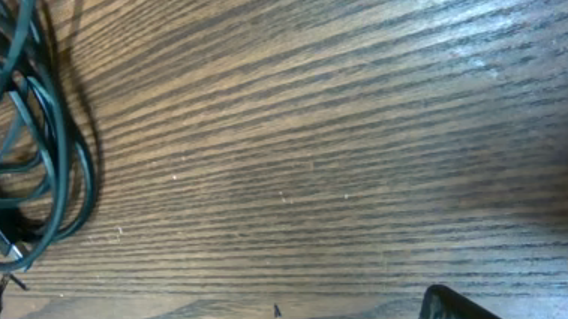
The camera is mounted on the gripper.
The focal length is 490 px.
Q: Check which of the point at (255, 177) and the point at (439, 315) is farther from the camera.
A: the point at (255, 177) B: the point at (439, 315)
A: A: the point at (255, 177)
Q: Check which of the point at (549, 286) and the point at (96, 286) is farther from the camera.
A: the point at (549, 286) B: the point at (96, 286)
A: B: the point at (96, 286)
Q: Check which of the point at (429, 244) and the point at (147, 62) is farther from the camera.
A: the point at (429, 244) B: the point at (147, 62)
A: B: the point at (147, 62)
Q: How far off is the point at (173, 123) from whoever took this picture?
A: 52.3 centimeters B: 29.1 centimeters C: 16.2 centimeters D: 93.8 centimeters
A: C: 16.2 centimeters
